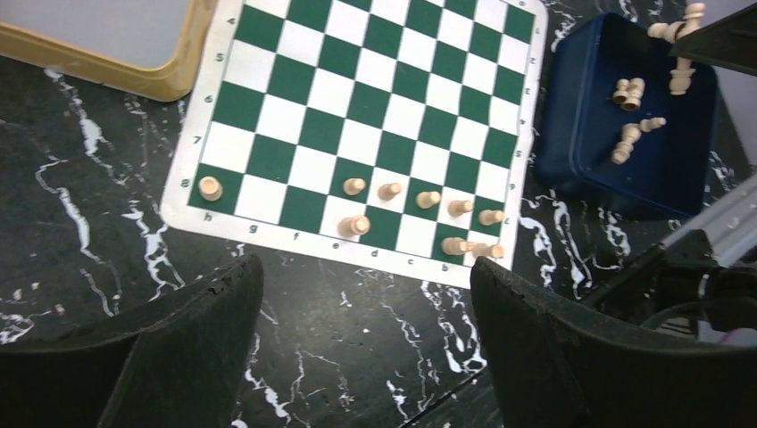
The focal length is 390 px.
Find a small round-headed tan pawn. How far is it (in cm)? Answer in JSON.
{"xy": [212, 189], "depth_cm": 29.4}
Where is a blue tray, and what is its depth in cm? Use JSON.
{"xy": [571, 169], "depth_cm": 37.5}
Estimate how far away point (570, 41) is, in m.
0.419
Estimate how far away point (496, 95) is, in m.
0.412
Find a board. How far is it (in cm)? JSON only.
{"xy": [377, 91], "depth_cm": 36.7}
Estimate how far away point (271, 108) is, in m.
0.338
